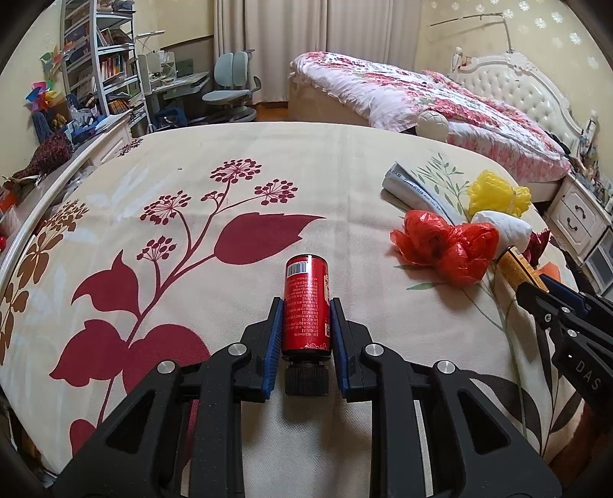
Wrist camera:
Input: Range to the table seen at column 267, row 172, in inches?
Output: approximately 9.3 in
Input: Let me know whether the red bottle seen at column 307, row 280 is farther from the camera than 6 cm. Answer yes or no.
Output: yes
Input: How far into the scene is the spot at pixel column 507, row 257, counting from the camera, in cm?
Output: approximately 14.0 cm
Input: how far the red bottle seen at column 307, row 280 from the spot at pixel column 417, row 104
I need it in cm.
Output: approximately 68.2 cm
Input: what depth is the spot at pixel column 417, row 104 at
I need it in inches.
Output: approximately 21.1 in
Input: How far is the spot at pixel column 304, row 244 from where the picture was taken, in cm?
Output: approximately 16.9 cm
